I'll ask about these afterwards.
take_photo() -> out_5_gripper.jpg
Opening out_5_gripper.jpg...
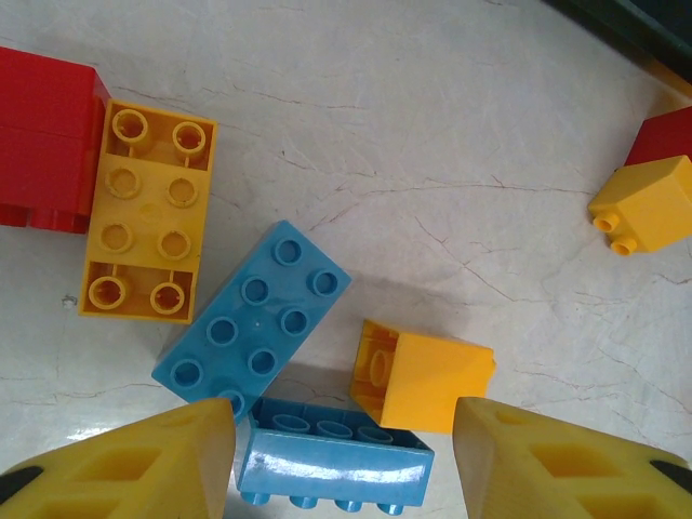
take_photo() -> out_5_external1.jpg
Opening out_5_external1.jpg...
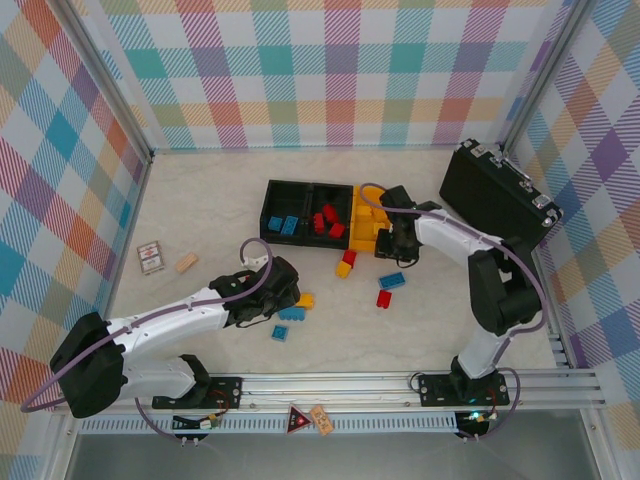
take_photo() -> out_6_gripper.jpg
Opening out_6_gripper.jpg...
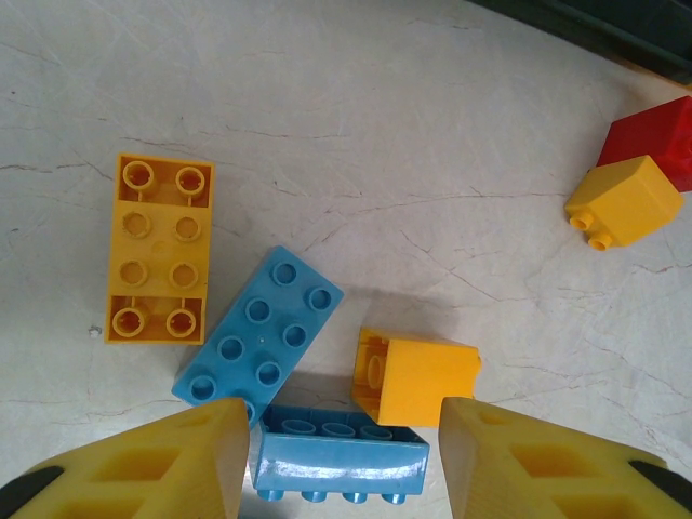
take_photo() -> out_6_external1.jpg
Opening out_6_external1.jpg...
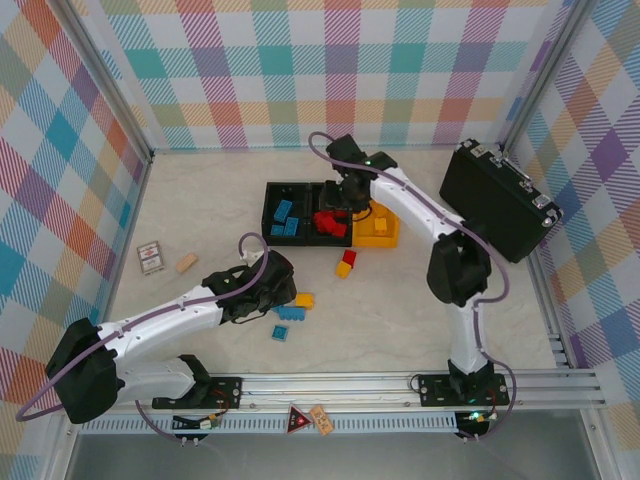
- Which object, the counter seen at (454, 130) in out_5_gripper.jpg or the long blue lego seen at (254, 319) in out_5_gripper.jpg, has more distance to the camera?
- the counter
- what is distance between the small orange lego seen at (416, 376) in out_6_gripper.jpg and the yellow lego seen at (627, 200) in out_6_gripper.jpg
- 13.4 centimeters
